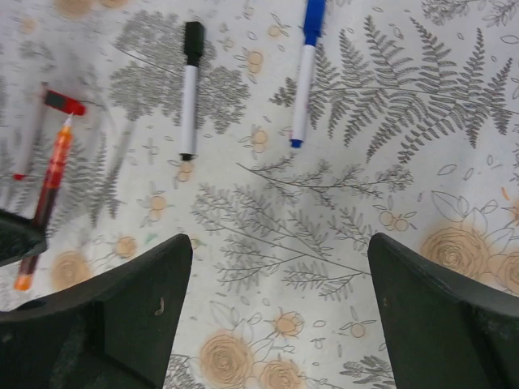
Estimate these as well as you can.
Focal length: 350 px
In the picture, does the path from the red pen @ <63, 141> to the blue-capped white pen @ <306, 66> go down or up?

up

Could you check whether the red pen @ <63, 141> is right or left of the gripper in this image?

left

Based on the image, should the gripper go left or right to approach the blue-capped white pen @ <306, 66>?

right

